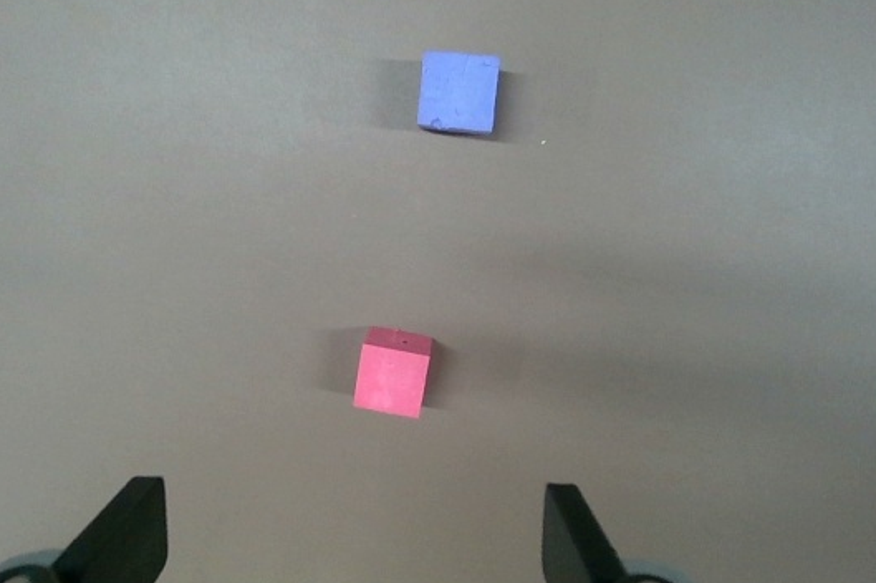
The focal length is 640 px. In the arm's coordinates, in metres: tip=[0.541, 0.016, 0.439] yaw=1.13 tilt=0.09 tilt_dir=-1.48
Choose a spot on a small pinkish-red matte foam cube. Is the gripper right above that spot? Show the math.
Small pinkish-red matte foam cube: at (396, 356)
Where the gripper would land: (421, 280)
Error right in the picture: about -0.020 m
Error up in the picture: about -0.060 m
Picture right, in the arm's axes = (cos(yaw), sin(yaw)) = (cos(1.13), sin(1.13)) = (0.427, 0.904)
Picture up, in the arm's axes = (-sin(yaw), cos(yaw)) = (-0.904, 0.427)
Move = error right * picture right + error up * picture up = -0.020 * (0.427, 0.904) + (-0.060) * (-0.904, 0.427) = (0.046, -0.044) m
New position = tip + move = (0.541, 0.016) + (0.046, -0.044) = (0.587, -0.028) m
Length of the move = sqrt(0.046^2 + (-0.044)^2) = 0.064 m
Lined up (within 0.02 m)? 0.064 >= 0.02, so no
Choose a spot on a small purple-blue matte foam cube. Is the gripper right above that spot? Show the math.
Small purple-blue matte foam cube: at (459, 83)
Where the gripper would land: (421, 280)
Error right in the picture: about 0.037 m
Error up in the picture: about 0.168 m
Picture right, in the arm's axes = (cos(yaw), sin(yaw)) = (cos(1.13), sin(1.13)) = (0.427, 0.904)
Picture up, in the arm's axes = (-sin(yaw), cos(yaw)) = (-0.904, 0.427)
Move = error right * picture right + error up * picture up = 0.037 * (0.427, 0.904) + 0.168 * (-0.904, 0.427) = (-0.136, 0.105) m
New position = tip + move = (0.541, 0.016) + (-0.136, 0.105) = (0.405, 0.121) m
Length of the move = sqrt((-0.136)^2 + 0.105^2) = 0.172 m
Lined up (within 0.02 m)? 0.172 >= 0.02, so no
